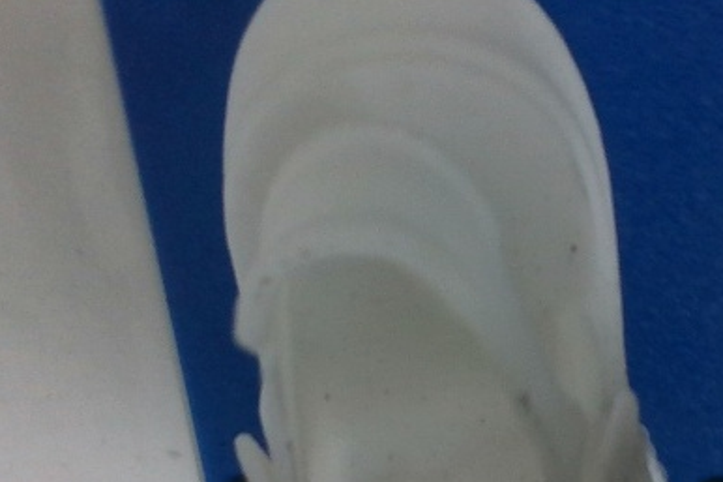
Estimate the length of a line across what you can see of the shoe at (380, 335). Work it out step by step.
Physical size: about 5.9 cm
Edge pixels: (237, 342), (620, 324)
Size in pixels = sqrt((620 - 237)^2 + (342 - 324)^2) = 383 px
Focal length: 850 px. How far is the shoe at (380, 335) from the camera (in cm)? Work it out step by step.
Distance = focal length * physical size / size in pixels = 850 * 5.9 / 383 = 13.1 cm
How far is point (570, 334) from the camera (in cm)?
12.9
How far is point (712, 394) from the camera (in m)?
0.14
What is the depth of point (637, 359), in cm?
13.6
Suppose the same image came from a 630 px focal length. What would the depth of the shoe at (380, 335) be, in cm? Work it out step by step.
Distance = focal length * physical size / size in pixels = 630 * 5.9 / 383 = 9.7 cm
